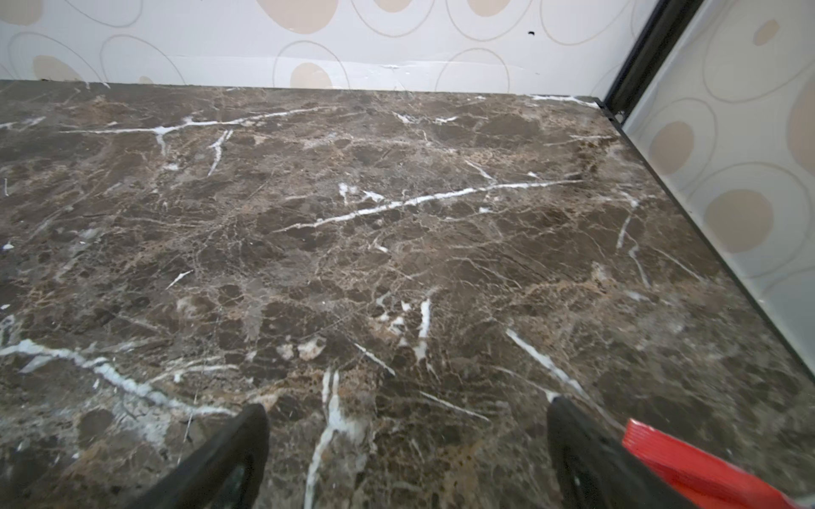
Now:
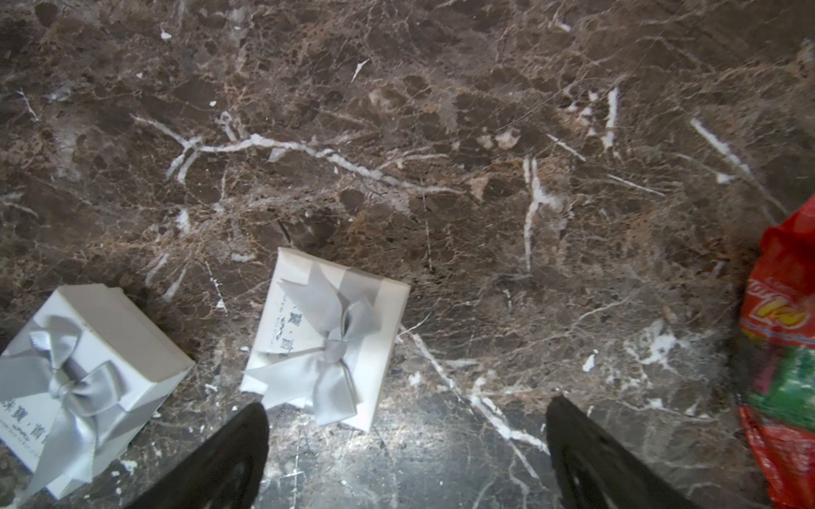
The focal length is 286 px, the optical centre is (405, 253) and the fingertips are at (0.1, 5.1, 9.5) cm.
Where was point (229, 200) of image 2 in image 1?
out of view
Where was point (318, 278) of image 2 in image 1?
out of view
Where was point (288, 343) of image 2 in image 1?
out of view
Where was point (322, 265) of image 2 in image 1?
out of view
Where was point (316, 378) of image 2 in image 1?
out of view
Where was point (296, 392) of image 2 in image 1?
out of view
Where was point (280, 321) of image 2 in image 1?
out of view
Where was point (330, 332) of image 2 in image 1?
out of view
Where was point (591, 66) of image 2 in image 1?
[405, 279]
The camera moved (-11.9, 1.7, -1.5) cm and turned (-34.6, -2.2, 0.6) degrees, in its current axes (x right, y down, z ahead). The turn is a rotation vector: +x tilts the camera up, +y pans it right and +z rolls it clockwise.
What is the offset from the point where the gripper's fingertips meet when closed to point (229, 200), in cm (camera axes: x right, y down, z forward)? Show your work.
Same point in image 1: out of view, so can't triangulate
Depth by eye ~ 19.2 cm
Right of the camera ~ -11.9 cm
Down from the camera ~ -3.3 cm
Offset = (right, down, depth) - fingertips = (-11.9, -3.3, 19.2) - (0.1, 5.1, 9.5) = (-12.0, -8.4, 9.7) cm
Between the fingers? no
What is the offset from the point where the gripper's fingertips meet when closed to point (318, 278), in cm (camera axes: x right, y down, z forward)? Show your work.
Same point in image 1: out of view, so can't triangulate
Depth by eye ~ 15.0 cm
Right of the camera = (x - centre x) * depth / focal length = (318 - 405) * 15.0 / 286 = -4.6 cm
Down from the camera = (y - centre y) * depth / focal length = (278 - 253) * 15.0 / 286 = 1.3 cm
Offset = (right, down, depth) - fingertips = (-4.6, 1.3, 15.0) - (0.1, 5.1, 9.5) = (-4.7, -3.8, 5.5) cm
Between the fingers? no
